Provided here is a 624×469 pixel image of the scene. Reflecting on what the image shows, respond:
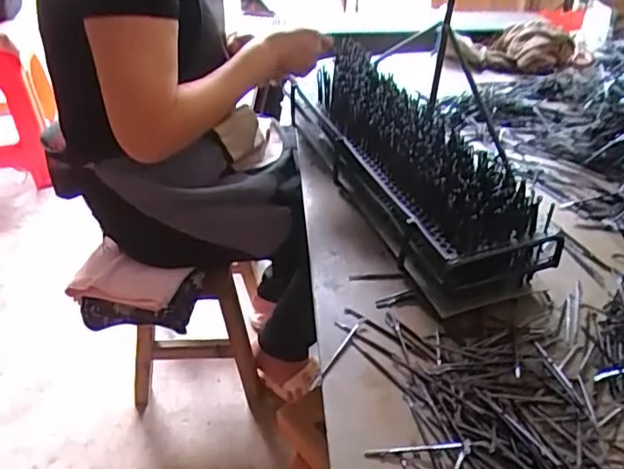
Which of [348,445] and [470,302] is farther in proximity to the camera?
[470,302]

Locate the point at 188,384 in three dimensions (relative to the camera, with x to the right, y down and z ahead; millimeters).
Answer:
(-277, 336, 1300)

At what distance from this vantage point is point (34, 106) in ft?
7.023

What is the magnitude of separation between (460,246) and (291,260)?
1.955 ft

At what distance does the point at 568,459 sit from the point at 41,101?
2.155 m

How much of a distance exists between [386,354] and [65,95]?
0.633 meters

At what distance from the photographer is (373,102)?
0.830 m

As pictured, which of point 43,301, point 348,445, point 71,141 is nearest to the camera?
point 348,445

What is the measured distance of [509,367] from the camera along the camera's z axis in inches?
23.18

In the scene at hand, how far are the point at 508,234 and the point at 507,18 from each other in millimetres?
975

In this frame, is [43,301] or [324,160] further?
[43,301]

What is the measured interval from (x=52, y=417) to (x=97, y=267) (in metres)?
0.425

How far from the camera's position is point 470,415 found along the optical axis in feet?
1.814

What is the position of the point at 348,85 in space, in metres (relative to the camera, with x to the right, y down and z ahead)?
(0.056, -0.229, 0.892)

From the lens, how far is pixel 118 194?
94.6 cm

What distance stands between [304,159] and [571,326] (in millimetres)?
523

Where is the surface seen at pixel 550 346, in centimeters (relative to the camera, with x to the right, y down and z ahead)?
(25.9, 12.2, 63.0)

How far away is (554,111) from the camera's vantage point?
3.732 ft

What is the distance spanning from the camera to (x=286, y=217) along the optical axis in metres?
0.925

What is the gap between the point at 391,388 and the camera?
1.938 ft

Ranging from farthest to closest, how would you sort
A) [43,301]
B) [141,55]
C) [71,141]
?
[43,301], [71,141], [141,55]

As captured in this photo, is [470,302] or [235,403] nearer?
[470,302]

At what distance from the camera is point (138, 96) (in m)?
0.847
